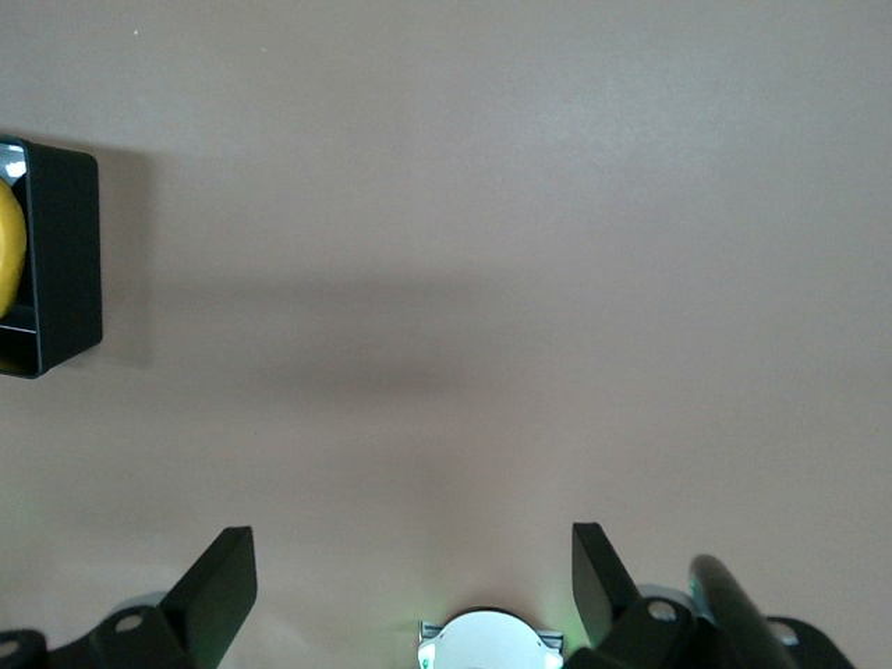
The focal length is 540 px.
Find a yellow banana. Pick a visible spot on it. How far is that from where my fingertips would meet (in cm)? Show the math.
Where the fingertips would meet: pixel (414, 533), depth ≈ 16.4 cm
Yellow banana: pixel (14, 233), depth ≈ 54.4 cm
Forward = object depth - fingertip depth = 54.4 - 16.4 = 38.0 cm
Right of the fingertips ≈ -43.2 cm
Down from the fingertips ≈ -16.5 cm
Straight-line distance = sqrt(forward^2 + right^2 + down^2) = sqrt(38.0^2 + (-43.2)^2 + (-16.5)^2) = 59.9 cm
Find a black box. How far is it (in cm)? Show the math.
Position in the image: (53, 321)
Opposite edges: (50, 148), (50, 367)
Apparent span = 367 - 148 = 219 px
Actual span ≈ 22.3 cm
Distance = focal length * actual span / apparent span = 540 * 22.3 / 219 = 55.0 cm
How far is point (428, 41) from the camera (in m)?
0.529
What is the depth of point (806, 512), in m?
0.611
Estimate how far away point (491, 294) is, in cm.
58.7
